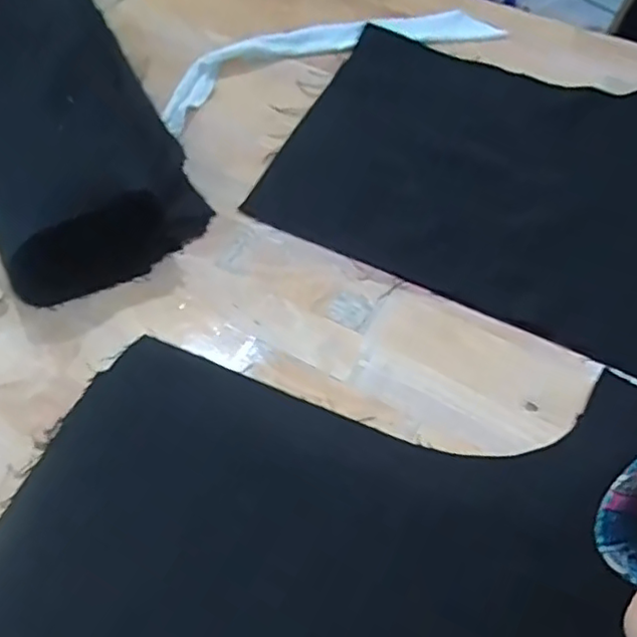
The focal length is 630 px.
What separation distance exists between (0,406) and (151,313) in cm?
13.2

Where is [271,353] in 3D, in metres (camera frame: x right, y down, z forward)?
(-0.037, 0.027, 0.494)

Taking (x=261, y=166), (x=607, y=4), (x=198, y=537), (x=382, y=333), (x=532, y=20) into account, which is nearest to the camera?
(x=198, y=537)

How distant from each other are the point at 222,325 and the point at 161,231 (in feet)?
0.343

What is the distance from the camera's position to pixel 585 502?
0.415 meters

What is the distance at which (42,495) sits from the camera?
0.405m

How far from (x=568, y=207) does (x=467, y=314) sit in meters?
0.146

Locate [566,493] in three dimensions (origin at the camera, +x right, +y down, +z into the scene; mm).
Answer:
(165, 117, 422)

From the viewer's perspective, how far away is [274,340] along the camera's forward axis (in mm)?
503

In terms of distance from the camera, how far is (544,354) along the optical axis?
49.4cm

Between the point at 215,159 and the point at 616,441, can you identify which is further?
the point at 215,159

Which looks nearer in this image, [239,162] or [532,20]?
[239,162]

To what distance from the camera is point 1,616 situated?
359 mm

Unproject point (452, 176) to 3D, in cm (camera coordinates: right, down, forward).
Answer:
(12.3, -13.0, 59.0)

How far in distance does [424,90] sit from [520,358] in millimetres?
384

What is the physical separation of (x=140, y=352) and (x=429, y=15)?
0.531m

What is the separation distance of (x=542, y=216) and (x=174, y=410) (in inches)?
14.28

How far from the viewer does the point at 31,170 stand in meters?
0.494

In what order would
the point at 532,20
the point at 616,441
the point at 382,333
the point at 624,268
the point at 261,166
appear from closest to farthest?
the point at 616,441 → the point at 382,333 → the point at 624,268 → the point at 261,166 → the point at 532,20

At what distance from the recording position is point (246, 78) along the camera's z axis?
69.6 cm

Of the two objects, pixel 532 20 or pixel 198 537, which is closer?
pixel 198 537

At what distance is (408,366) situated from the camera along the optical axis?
49.1 cm

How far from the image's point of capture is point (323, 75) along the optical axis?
2.311 feet
